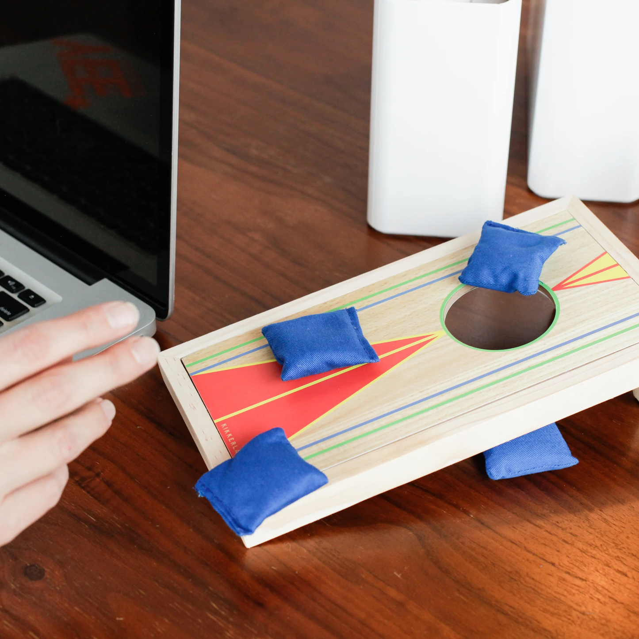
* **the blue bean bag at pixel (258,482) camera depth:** 0.559 m
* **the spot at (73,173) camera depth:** 0.675 m
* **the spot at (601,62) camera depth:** 0.693 m
